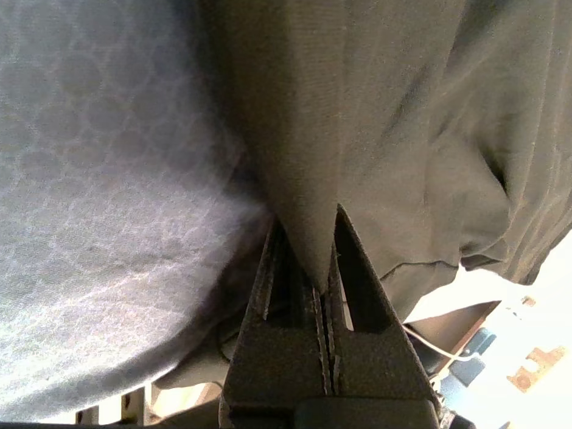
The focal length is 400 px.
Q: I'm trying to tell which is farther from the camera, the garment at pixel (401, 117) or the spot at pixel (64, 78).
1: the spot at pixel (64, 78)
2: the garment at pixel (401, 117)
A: 2
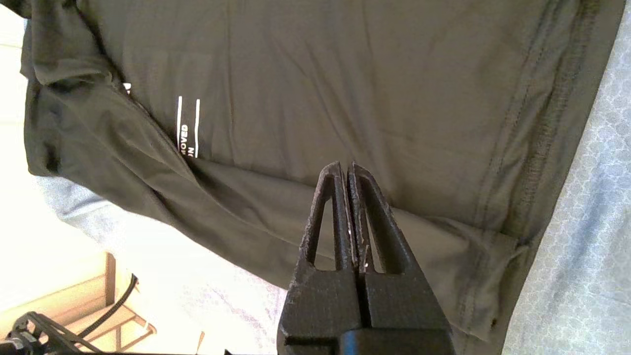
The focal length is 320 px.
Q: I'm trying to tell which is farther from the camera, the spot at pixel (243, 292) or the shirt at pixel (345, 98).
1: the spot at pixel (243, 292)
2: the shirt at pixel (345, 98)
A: 1
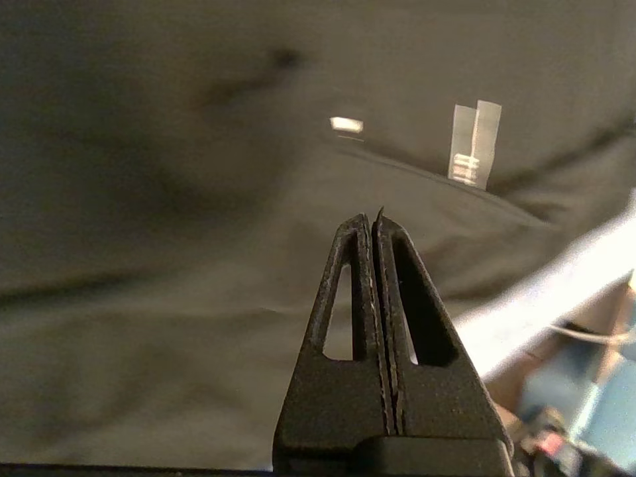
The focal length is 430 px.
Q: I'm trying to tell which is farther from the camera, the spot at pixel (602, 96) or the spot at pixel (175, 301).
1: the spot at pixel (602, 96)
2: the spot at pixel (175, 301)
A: 1
